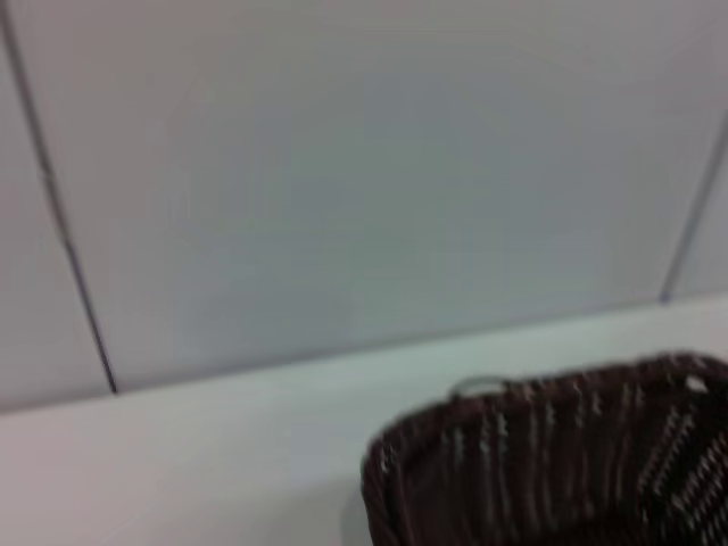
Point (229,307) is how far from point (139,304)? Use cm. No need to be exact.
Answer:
I'd say 6 cm.
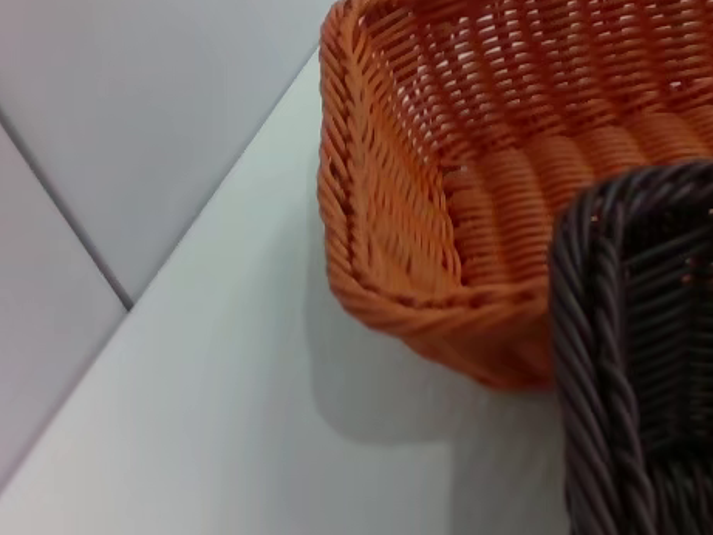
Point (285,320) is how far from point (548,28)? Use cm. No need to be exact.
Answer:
I'd say 20 cm.
